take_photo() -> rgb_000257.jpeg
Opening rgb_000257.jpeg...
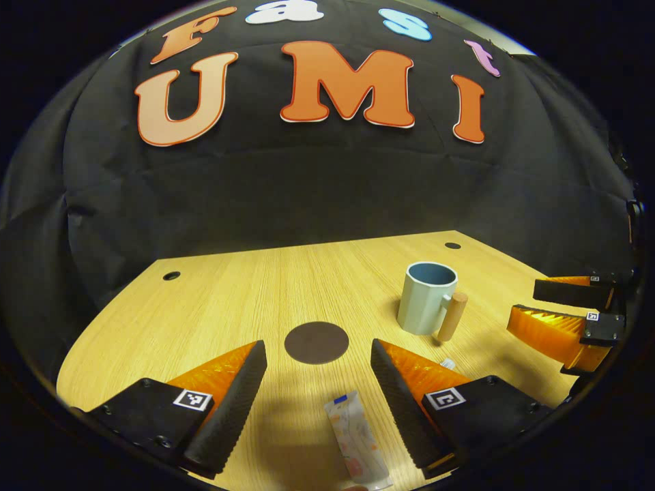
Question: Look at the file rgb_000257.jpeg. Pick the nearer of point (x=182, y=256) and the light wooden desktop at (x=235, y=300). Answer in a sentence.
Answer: The light wooden desktop at (x=235, y=300) is nearer.

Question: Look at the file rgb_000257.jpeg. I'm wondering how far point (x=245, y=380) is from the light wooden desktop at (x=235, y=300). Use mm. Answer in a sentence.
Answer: The distance is about 291 mm.

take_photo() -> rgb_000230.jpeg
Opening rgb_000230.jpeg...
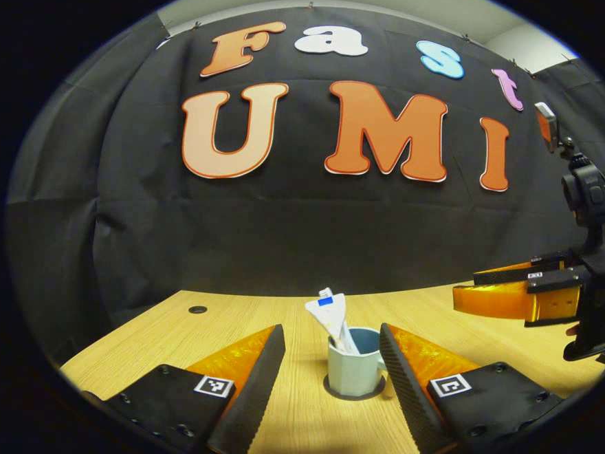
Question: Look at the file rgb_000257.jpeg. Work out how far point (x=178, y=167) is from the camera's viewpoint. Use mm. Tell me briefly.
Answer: Roughly 430 mm from the viewpoint.

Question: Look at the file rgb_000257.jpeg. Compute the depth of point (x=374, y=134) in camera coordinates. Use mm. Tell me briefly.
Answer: About 492 mm.

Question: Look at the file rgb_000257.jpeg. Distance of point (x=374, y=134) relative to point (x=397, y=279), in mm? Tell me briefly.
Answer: ~415 mm

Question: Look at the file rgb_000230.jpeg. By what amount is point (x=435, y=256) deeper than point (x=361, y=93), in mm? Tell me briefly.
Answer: Just about 110 mm.

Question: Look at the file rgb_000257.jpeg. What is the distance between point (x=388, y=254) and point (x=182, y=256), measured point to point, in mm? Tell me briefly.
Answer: Best guess: 596 mm.

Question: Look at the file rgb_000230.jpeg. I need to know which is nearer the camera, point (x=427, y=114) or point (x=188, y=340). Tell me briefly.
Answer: Going with point (x=188, y=340).

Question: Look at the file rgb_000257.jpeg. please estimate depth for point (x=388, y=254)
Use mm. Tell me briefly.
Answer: 534 mm from the camera.

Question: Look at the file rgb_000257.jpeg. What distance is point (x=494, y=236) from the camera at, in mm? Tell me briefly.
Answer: Somewhere near 761 mm.

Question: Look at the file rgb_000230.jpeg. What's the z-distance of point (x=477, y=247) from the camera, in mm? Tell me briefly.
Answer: Estimated at 609 mm.

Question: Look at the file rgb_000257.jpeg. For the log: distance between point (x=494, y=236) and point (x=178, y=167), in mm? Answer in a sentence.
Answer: It's about 1180 mm.

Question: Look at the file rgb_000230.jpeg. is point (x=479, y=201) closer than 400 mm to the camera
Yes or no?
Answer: No.

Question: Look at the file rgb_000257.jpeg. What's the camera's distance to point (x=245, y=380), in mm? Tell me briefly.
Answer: Somewhere near 86 mm.

